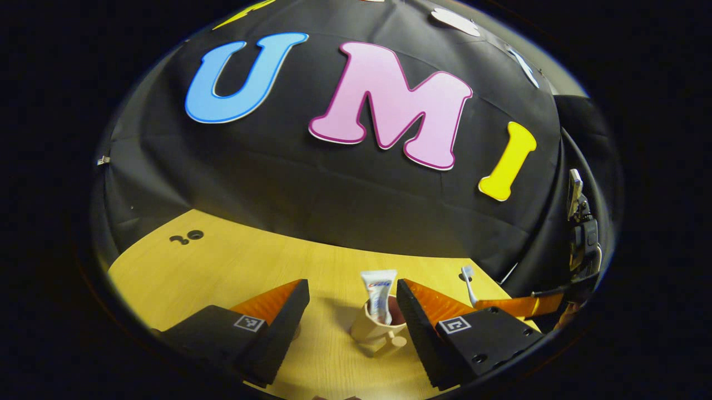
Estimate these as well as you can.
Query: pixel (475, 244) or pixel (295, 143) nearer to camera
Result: pixel (295, 143)
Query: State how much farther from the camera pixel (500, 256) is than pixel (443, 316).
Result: by 491 mm
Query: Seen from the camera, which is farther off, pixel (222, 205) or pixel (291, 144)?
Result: I think pixel (222, 205).
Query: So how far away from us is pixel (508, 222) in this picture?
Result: About 489 mm.
